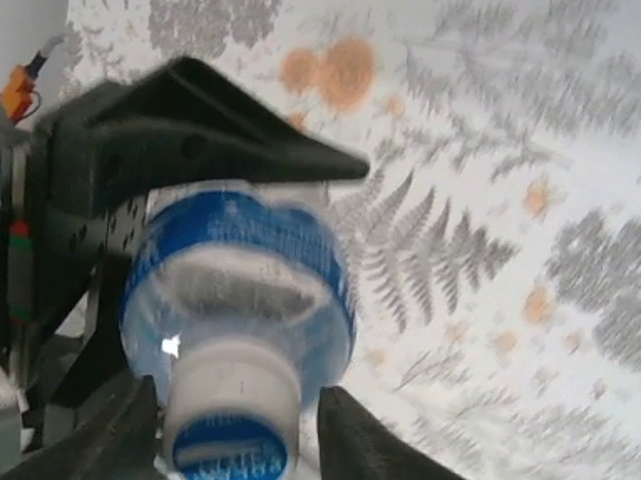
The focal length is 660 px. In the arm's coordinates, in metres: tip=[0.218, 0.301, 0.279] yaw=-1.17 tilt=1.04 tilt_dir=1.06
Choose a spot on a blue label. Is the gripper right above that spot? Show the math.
Blue label: pixel (231, 455)
Spot straight below the gripper: (236, 394)
Gap right in the image ≈ 0.010 m
Gap up in the image ≈ -0.010 m
Image right, in the arm's axes = (cos(yaw), sin(yaw)) = (cos(-1.17), sin(-1.17)) = (0.390, -0.921)
Image up, in the arm's axes = (-sin(yaw), cos(yaw)) = (0.921, 0.390)
Move = gap right · image right + gap up · image up = 0.010 · (0.390, -0.921) + (-0.010) · (0.921, 0.390) = (-0.005, -0.013) m
Goal = tip + move = (0.218, 0.301) + (-0.005, -0.013) = (0.213, 0.288) m
Distance to move = √((-0.005)² + (-0.013)²) = 0.014 m
Lined up (within 0.02 m)? 0.014 < 0.02, so yes
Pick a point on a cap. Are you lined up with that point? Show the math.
Cap: pixel (231, 422)
Spot straight below the gripper: (236, 394)
Gap right in the image ≈ 0.011 m
Gap up in the image ≈ -0.002 m
Image right, in the arm's axes = (cos(yaw), sin(yaw)) = (cos(-1.17), sin(-1.17)) = (0.390, -0.921)
Image up, in the arm's axes = (-sin(yaw), cos(yaw)) = (0.921, 0.390)
Move = gap right · image right + gap up · image up = 0.011 · (0.390, -0.921) + (-0.002) · (0.921, 0.390) = (0.002, -0.011) m
Goal = tip + move = (0.218, 0.301) + (0.002, -0.011) = (0.220, 0.290) m
Distance to move = √(0.002² + (-0.011)²) = 0.011 m
Lined up (within 0.02 m)? 0.011 < 0.02, so yes
